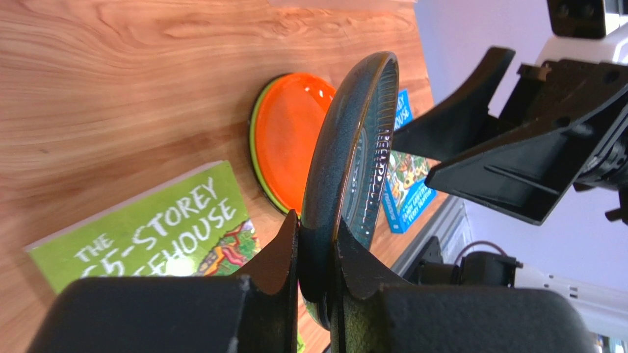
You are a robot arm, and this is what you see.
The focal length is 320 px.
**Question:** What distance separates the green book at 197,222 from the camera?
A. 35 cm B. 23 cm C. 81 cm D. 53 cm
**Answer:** B

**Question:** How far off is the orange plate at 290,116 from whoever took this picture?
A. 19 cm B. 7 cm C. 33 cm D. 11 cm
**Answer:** C

